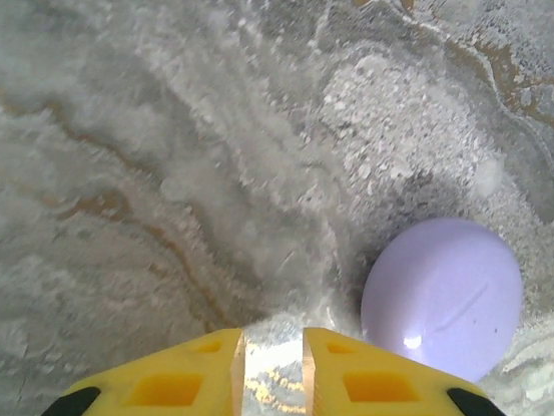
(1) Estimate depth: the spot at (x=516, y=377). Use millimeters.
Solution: about 151 mm
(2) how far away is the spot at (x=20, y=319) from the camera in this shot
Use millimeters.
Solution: about 81 mm
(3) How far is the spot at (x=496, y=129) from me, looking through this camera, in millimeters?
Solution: about 125 mm
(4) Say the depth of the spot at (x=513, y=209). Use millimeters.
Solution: about 134 mm
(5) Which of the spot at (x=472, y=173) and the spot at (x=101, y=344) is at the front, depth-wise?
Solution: the spot at (x=101, y=344)
